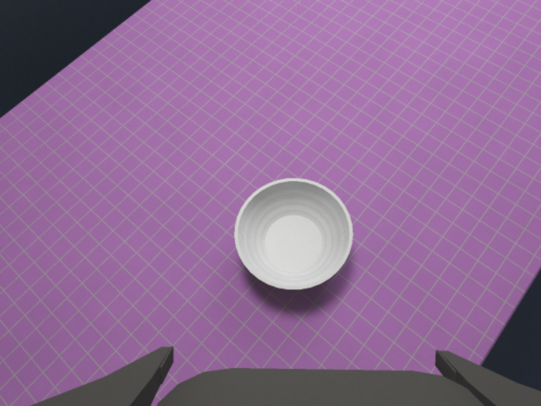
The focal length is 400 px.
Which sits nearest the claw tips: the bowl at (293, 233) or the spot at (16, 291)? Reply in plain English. The hand is nearer to either the bowl at (293, 233) or the spot at (16, 291), and that one is the bowl at (293, 233).
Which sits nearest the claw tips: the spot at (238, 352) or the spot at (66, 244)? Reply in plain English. The hand is nearer to either the spot at (238, 352) or the spot at (66, 244), and that one is the spot at (238, 352).
